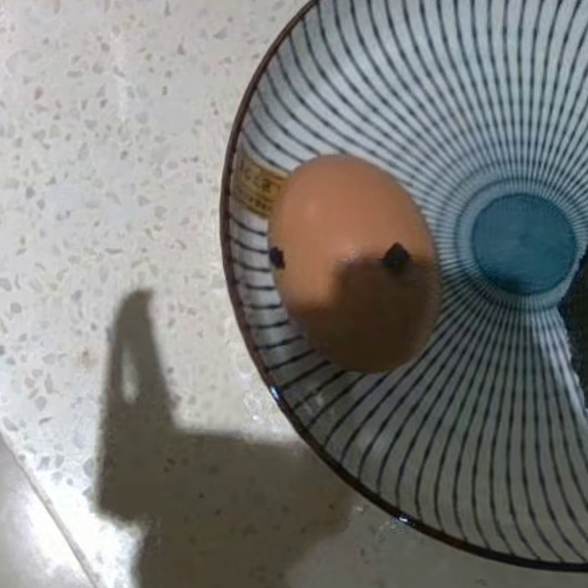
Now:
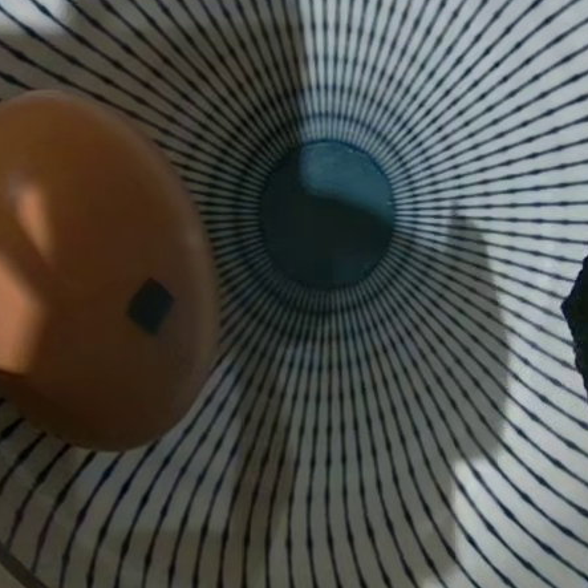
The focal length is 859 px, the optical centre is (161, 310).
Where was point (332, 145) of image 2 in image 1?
[522, 197]
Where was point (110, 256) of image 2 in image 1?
[369, 231]
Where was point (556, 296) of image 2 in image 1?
out of view
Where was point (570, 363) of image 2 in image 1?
out of view
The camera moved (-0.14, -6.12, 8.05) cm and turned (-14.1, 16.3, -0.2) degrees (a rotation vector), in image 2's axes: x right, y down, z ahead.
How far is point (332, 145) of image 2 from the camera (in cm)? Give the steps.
Same point in image 1: (522, 197)
Lens distortion: small
Without the rotation = (522, 197) rotated by (14.1, -16.3, 0.2) degrees = (272, -13)
Disparity in y = -13 - 145 = -158 px
Pixels from centre = -13 - 310 = -323 px
Depth = (focal length × move down - pixels from centre × move ahead) / disparity = (859 × (-6.12) - (-323) × 8.05) / (-158) = (-5257.08 - (-2600.15)) / (-158) = -2656.93 / (-158) = 16.8 cm
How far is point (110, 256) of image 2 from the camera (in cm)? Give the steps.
Same point in image 1: (369, 231)
Lens distortion: small
Without the rotation = (369, 231) rotated by (14.1, -16.3, 0.2) degrees = (124, 13)
Disparity in y = 13 - 256 = -243 px
Pixels from centre = 13 - 310 = -297 px
Depth = (focal length × move down - pixels from centre × move ahead) / disparity = (859 × (-6.12) - (-297) × 8.05) / (-243) = (-5257.08 - (-2390.85)) / (-243) = -2866.23 / (-243) = 11.8 cm
